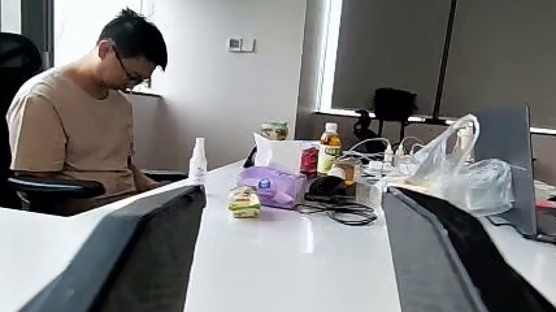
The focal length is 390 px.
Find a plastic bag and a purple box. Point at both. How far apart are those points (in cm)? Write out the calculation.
Plastic bag: at (477, 187), depth: about 82.4 cm
Purple box: at (278, 187), depth: about 79.0 cm
Difference in the image plane: about 41.5 cm
Depth difference = 82.4 - 79.0 = 3.4 cm
Straight-line distance = sqrt(difference in the image plane^2 + depth difference^2) = sqrt(41.5^2 + 3.4^2) = 41.6 cm
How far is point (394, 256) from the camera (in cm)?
9.5
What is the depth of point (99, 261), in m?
0.064
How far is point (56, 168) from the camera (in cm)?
117.3
